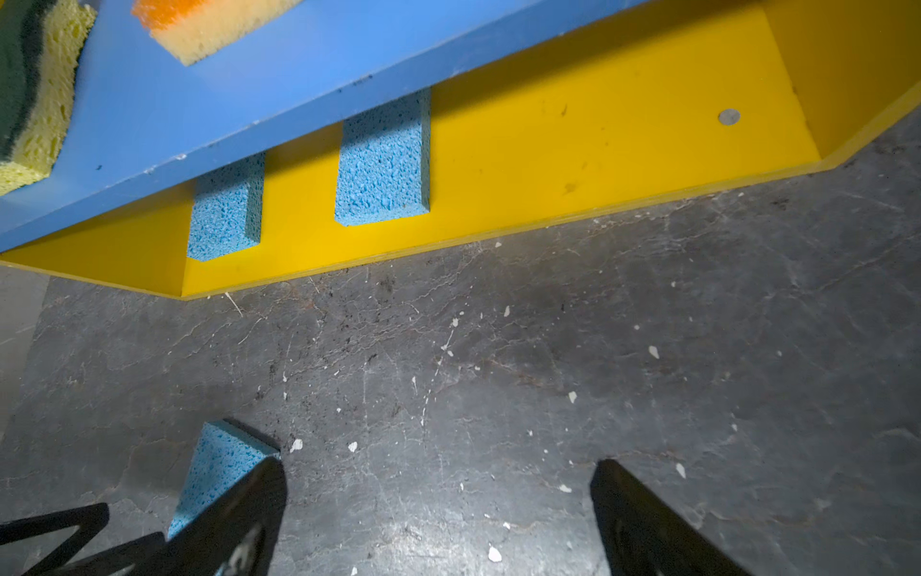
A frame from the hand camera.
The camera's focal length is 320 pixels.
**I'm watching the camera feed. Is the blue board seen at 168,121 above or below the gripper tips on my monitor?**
Above.

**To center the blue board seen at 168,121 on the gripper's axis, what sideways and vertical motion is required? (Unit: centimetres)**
left: 12.4 and up: 8.6

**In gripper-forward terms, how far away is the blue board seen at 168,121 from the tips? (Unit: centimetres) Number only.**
9.6

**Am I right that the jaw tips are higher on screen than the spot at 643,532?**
Yes.

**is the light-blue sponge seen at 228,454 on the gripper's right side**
No.

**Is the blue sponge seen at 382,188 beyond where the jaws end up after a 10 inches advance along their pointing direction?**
No.

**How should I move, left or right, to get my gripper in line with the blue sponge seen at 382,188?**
left

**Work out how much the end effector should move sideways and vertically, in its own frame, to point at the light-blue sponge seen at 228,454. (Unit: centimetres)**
left: 17.0 and down: 13.3

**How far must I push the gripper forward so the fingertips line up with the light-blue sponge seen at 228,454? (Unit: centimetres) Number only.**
10.8

